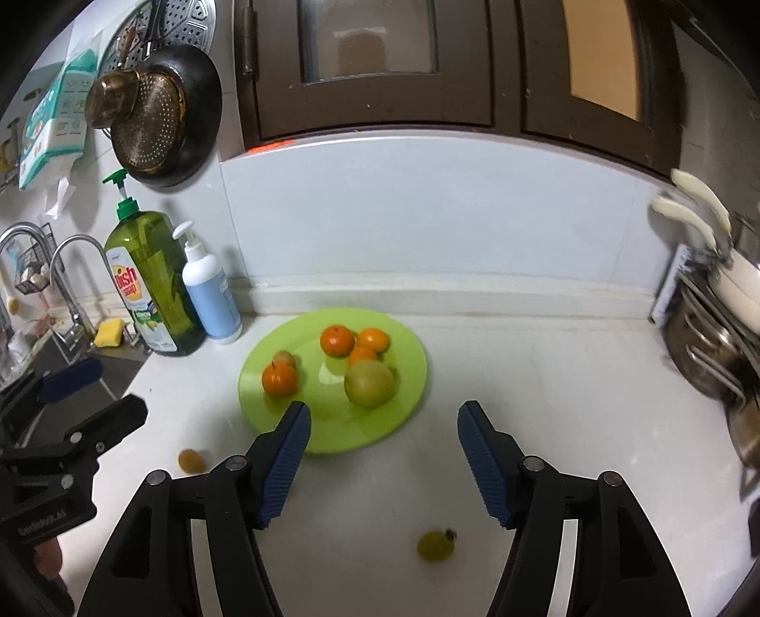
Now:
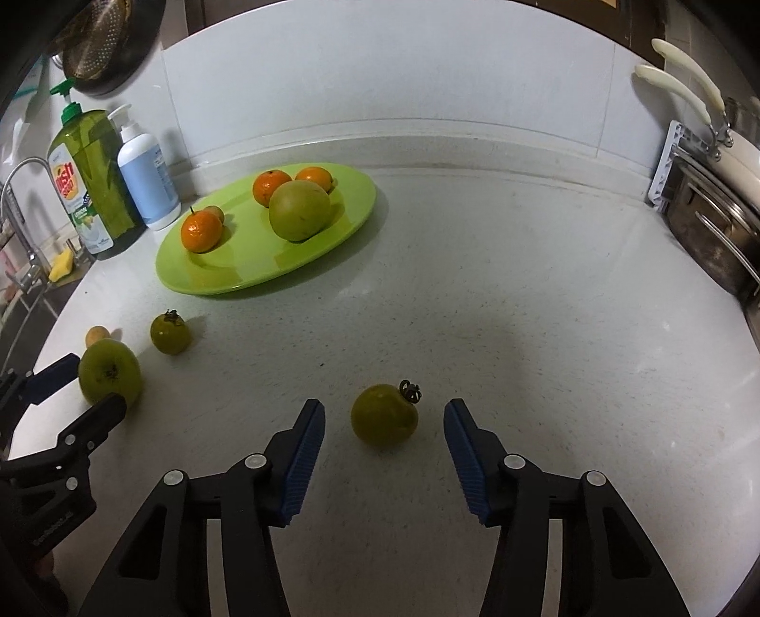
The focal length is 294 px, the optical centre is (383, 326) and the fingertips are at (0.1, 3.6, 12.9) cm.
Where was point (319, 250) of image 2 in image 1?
[389, 427]
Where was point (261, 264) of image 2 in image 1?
[340, 425]
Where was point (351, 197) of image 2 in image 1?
[406, 363]
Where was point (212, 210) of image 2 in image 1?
[286, 357]
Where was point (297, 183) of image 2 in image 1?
[368, 363]
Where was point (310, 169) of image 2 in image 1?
[371, 330]
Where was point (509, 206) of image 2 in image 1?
[532, 360]
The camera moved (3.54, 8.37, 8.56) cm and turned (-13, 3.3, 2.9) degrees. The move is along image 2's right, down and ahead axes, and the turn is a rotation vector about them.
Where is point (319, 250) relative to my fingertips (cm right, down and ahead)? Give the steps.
Match in image 1: (389, 427)
Lens distortion: too large to triangulate
Estimated depth ≈ 19.0 cm
Right of the camera ≈ -4.3 cm
Down from the camera ≈ -5.1 cm
From the fingertips = (right, down, depth) − fingertips = (-4.3, -5.1, 19.0) − (0.1, 3.6, 12.9) = (-4.4, -8.7, 6.1) cm
Would closing now pinch that exact spot? no
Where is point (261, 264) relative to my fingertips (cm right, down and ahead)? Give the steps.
Match in image 1: (340, 425)
Lens distortion: too large to triangulate
Estimated depth ≈ 20.2 cm
Right of the camera ≈ -9.1 cm
Down from the camera ≈ -4.6 cm
From the fingertips = (right, down, depth) − fingertips = (-9.1, -4.6, 20.2) − (0.1, 3.6, 12.9) = (-9.2, -8.2, 7.3) cm
Would closing now pinch that exact spot? no
